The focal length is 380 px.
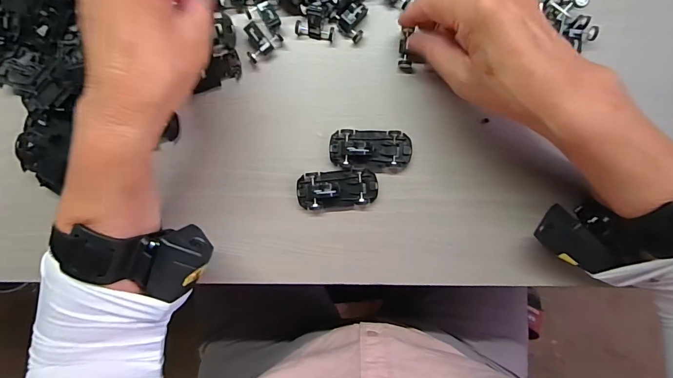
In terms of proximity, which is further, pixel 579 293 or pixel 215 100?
pixel 579 293

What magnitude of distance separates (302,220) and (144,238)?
0.389 feet

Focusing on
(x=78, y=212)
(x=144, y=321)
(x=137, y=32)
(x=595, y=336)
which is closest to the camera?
(x=137, y=32)

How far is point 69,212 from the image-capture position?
24.7 cm

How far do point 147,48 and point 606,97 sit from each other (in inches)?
10.36

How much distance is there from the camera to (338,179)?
0.312m

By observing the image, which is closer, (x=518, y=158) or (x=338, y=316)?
(x=518, y=158)

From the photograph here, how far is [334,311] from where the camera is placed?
601mm

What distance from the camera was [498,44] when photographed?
0.721 ft

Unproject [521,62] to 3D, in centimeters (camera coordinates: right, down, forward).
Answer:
(10.4, -7.2, 21.7)

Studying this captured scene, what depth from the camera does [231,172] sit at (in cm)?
32.2

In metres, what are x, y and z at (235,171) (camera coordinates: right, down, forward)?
(-0.085, -0.014, 0.322)

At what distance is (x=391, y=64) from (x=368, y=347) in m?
0.254

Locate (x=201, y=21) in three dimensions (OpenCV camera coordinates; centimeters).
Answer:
(-8.7, -10.8, 24.6)

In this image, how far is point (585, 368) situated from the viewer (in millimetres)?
1017

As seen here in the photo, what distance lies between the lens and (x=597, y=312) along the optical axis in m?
0.994

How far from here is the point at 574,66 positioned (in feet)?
0.743

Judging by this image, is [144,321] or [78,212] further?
[144,321]

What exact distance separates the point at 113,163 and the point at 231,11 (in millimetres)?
159

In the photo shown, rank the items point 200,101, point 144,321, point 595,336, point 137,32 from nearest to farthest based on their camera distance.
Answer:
point 137,32 → point 144,321 → point 200,101 → point 595,336

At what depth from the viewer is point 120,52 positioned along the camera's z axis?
20.9cm

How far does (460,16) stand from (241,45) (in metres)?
0.175

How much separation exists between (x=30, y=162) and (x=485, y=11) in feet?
1.172
